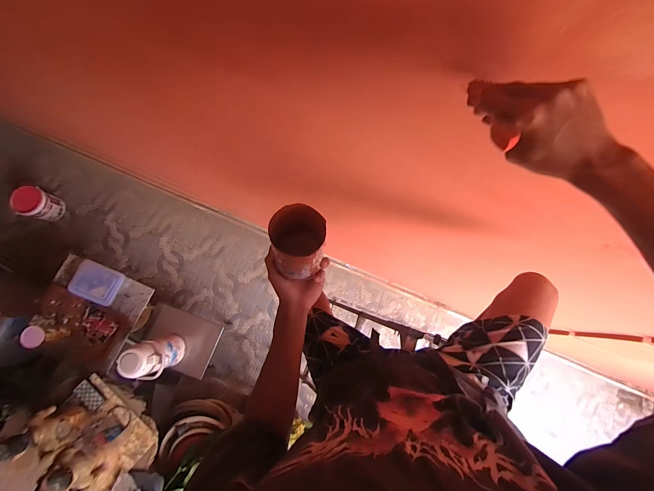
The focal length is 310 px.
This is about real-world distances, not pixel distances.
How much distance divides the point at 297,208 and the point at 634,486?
419 mm

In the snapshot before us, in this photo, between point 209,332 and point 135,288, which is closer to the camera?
point 135,288

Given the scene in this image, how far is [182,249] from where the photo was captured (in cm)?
197.0

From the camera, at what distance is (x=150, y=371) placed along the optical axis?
1.282m

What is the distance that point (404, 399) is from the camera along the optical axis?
43.4cm

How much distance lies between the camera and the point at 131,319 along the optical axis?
153.4cm

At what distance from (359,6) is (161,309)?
75.50 inches

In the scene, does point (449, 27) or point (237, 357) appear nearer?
point (449, 27)

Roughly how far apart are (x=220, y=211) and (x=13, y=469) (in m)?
1.547

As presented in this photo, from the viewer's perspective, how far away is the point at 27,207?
5.569 ft

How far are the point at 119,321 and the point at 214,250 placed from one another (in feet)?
2.139

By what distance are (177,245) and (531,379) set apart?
8.216 ft

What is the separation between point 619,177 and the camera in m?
0.288

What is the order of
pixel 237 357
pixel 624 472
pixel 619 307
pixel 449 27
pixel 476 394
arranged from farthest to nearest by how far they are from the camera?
pixel 237 357
pixel 449 27
pixel 619 307
pixel 476 394
pixel 624 472

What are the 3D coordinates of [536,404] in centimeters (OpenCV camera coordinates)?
(138.4, 104.8, 201.8)

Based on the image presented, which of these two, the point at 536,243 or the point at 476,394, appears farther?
the point at 536,243

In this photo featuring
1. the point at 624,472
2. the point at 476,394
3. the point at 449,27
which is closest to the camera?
the point at 624,472

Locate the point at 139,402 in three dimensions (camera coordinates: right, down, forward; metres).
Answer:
(-0.809, 0.676, 1.314)

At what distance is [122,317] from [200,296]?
18.13 inches

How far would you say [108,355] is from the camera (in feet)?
4.835

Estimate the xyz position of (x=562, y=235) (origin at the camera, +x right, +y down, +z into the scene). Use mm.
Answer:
(1169, -51, 1515)

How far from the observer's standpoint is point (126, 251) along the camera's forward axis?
191.0 centimetres

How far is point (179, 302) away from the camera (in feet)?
6.249
